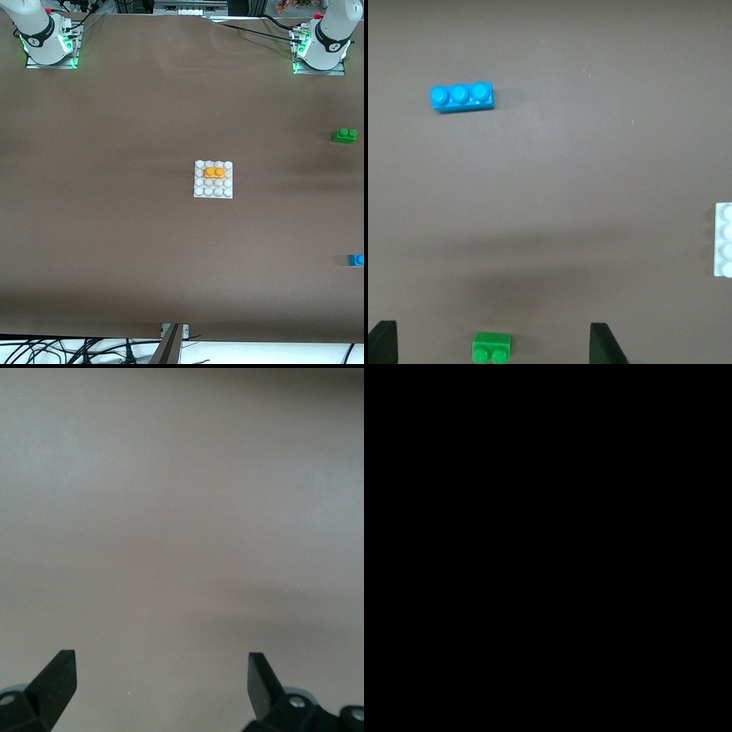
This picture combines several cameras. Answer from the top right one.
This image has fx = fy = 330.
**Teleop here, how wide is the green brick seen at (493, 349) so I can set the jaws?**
6.3cm

